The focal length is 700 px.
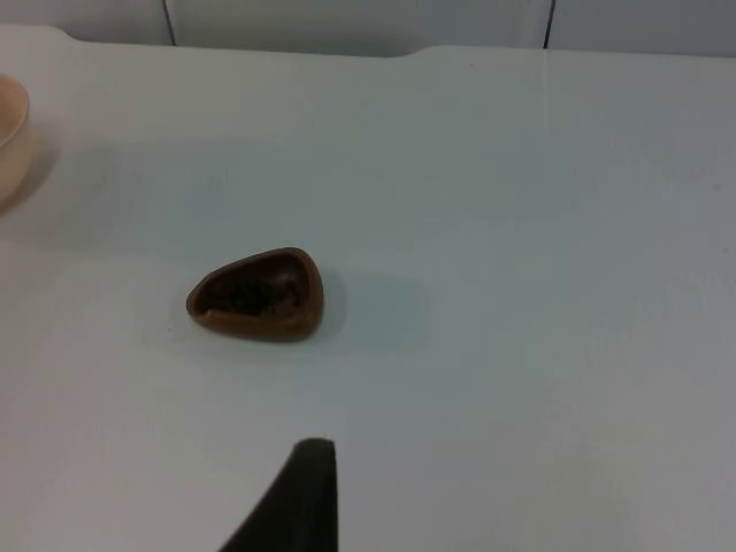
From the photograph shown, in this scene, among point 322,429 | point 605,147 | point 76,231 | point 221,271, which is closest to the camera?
point 322,429

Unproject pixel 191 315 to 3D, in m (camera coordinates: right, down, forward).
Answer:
(-0.120, 0.013, 0.482)

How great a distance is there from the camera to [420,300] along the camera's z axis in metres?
0.509

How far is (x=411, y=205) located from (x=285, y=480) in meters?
0.492

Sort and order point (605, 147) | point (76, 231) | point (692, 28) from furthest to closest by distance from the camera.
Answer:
point (692, 28)
point (605, 147)
point (76, 231)

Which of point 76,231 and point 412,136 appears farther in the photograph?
point 412,136

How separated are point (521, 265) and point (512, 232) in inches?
1.40

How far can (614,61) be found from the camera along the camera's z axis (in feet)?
2.352

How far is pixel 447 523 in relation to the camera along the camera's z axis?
1.305ft

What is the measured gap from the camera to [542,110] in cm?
66.3

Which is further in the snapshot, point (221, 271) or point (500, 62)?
point (500, 62)

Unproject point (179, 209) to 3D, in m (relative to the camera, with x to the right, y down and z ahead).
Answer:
(-0.154, -0.071, 0.579)

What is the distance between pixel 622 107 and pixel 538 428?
369 millimetres

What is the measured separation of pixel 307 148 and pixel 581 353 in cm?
30.5

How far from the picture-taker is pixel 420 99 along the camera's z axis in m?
0.679

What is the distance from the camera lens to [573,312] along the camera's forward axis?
49.9 centimetres

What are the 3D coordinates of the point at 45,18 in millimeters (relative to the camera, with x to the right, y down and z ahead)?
(-352, -304, 775)

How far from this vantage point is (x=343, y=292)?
1.690ft

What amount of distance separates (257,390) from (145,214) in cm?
20.5

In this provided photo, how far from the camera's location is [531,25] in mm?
721

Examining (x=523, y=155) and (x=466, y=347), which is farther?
(x=523, y=155)

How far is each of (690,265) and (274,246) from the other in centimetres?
31.5

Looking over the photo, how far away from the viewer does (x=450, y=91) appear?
0.687 m
